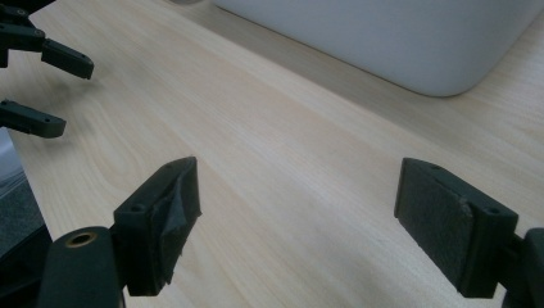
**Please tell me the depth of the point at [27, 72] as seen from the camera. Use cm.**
approximately 32.2 cm

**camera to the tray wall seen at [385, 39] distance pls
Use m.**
approximately 0.176 m

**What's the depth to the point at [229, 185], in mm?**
approximately 186 mm

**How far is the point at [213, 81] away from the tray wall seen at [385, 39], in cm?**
approximately 14.3 cm

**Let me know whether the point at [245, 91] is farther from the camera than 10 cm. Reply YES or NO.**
YES

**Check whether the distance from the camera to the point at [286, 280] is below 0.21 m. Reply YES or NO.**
YES

